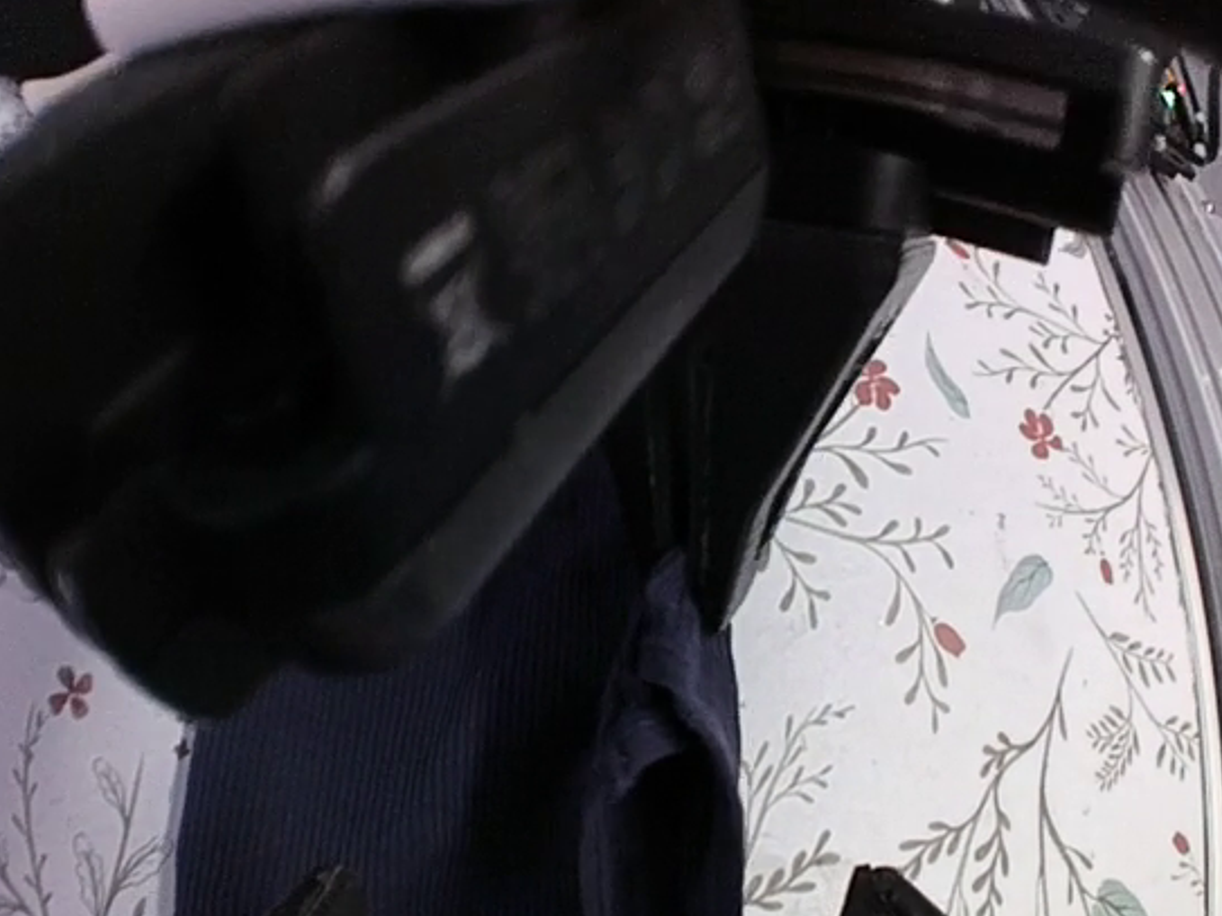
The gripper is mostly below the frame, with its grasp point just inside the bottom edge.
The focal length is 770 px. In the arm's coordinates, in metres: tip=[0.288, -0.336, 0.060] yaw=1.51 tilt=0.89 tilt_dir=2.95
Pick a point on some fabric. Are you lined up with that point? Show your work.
Fabric: at (527, 797)
Going straight down, the gripper lands at: (565, 894)
Gap right in the picture ≈ -0.008 m
Gap up in the picture ≈ 0.020 m
Picture right, in the arm's axes = (cos(yaw), sin(yaw)) = (cos(1.51), sin(1.51)) = (0.061, 0.998)
Picture up, in the arm's axes = (-sin(yaw), cos(yaw)) = (-0.998, 0.061)
Move = gap right · picture right + gap up · picture up = -0.008 · (0.061, 0.998) + 0.020 · (-0.998, 0.061) = (-0.020, -0.007) m
Goal = tip + move = (0.288, -0.336) + (-0.020, -0.007) = (0.268, -0.343) m
Distance to move = √((-0.020)² + (-0.007)²) = 0.021 m
Lined up (within 0.02 m)? 0.021 ≥ 0.02, so no
